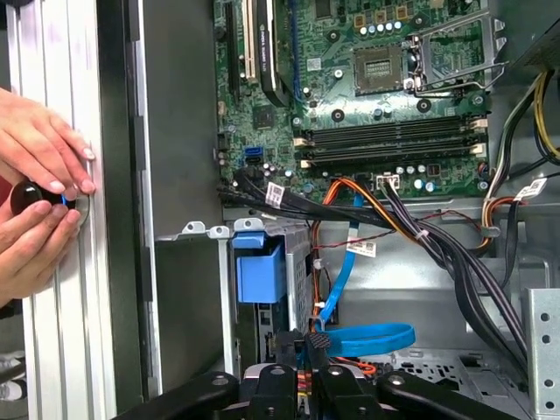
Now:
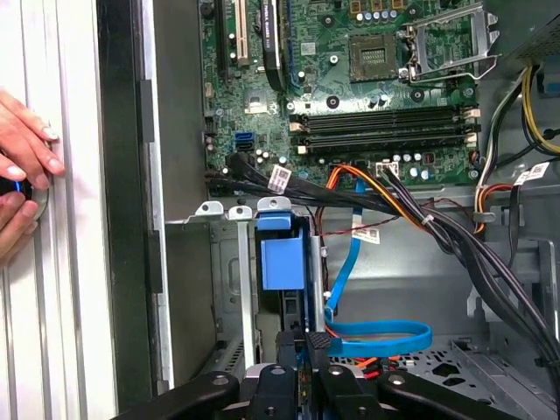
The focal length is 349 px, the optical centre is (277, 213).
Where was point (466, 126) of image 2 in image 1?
[473, 137]
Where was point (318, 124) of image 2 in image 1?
[322, 138]
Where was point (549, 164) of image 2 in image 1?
[546, 180]
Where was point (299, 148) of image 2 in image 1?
[302, 162]
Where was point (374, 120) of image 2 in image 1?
[377, 132]
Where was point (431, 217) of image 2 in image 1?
[426, 232]
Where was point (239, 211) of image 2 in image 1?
[218, 230]
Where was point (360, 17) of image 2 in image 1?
[363, 31]
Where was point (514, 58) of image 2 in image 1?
[522, 65]
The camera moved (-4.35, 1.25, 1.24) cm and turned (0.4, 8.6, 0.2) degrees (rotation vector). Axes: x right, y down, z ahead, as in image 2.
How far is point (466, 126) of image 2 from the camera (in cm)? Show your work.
Same point in image 1: (473, 137)
Lens distortion: small
Corrected for the turn = (473, 137) rotated by (-0.4, -8.6, -0.2) degrees = (409, 144)
Parallax in x = 409 − 466 = -57 px
Pixels from centre = 409 − 277 = 132 px
Depth = (focal length × move right − pixels from centre × move ahead) ÷ parallax = (349 × (-4.35) − 132 × 1.24) ÷ (-57) = (-1518.15 − 163.68) ÷ (-57) = -1681.83 ÷ (-57) = 29.5 cm
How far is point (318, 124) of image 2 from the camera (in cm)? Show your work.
Same point in image 1: (322, 138)
Lens distortion: small
Corrected for the turn = (322, 138) rotated by (-0.4, -8.6, -0.2) degrees = (269, 141)
Parallax in x = 269 − 318 = -49 px
Pixels from centre = 269 − 277 = -8 px
Depth = (focal length × move right − pixels from centre × move ahead) ÷ parallax = (349 × (-4.35) − (-8) × 1.24) ÷ (-49) = (-1518.15 − (-9.92)) ÷ (-49) = -1508.23 ÷ (-49) = 30.8 cm
